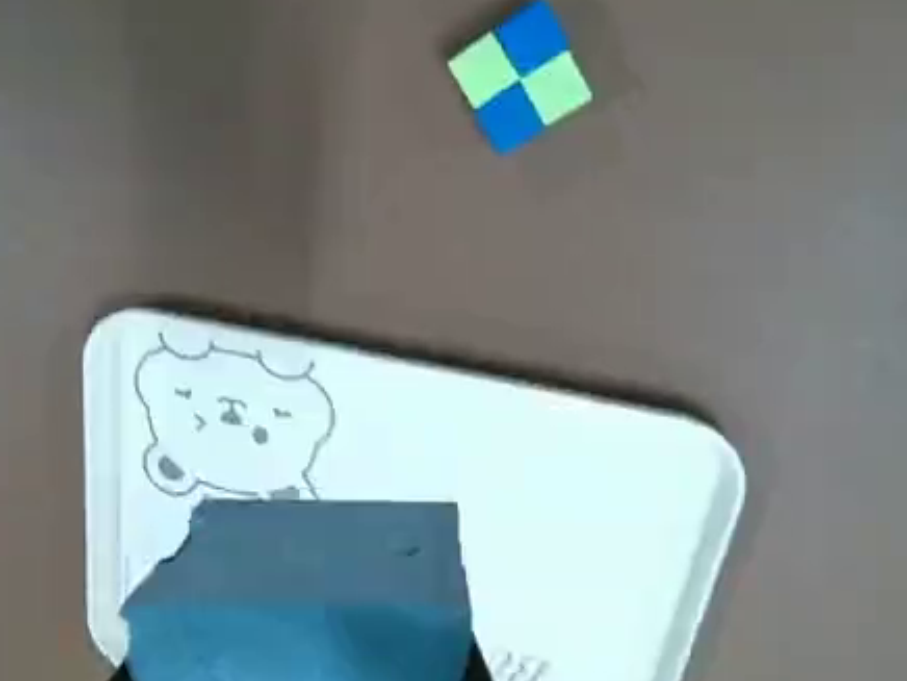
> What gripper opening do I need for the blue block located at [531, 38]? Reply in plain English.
2.1 cm
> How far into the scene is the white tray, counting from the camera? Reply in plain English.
Close to 36.7 cm.
